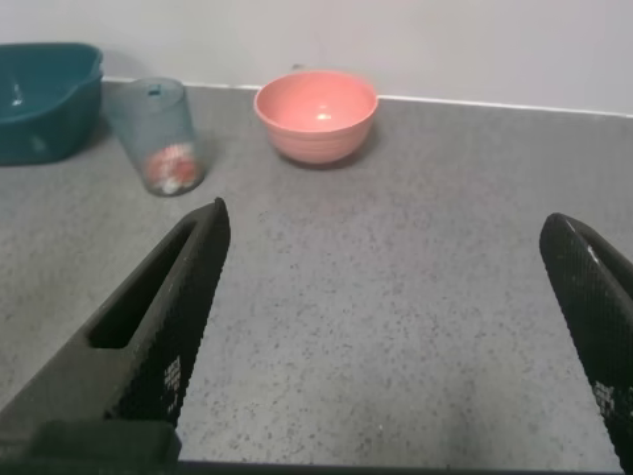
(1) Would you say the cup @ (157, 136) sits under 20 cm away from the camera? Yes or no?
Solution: no
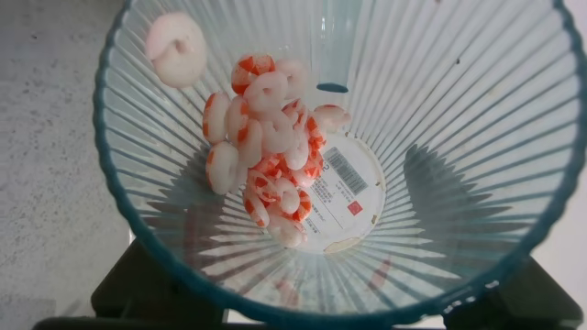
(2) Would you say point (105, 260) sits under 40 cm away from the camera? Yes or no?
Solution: no
